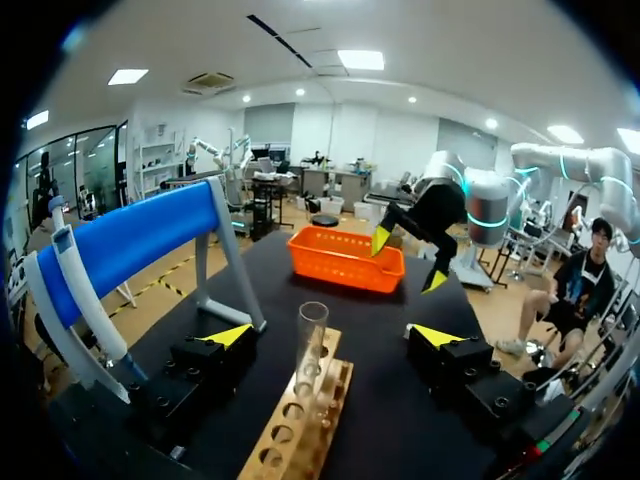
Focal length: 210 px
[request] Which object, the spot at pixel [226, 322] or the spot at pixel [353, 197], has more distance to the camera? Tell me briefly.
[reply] The spot at pixel [353, 197], I'd say.
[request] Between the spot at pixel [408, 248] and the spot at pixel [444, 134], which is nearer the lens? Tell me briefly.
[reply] That would be the spot at pixel [408, 248].
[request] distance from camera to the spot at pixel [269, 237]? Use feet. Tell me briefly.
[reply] Its depth is about 2.4 ft.
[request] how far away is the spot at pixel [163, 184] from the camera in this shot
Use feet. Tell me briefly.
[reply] Roughly 8.0 ft.
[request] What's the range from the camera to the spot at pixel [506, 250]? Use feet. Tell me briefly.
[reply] 10.6 ft, roughly.
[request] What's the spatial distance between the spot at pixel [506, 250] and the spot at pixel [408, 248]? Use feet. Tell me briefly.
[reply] Best guess: 8.6 ft.
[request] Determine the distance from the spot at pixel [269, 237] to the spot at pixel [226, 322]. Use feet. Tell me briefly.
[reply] Best guess: 1.4 ft.
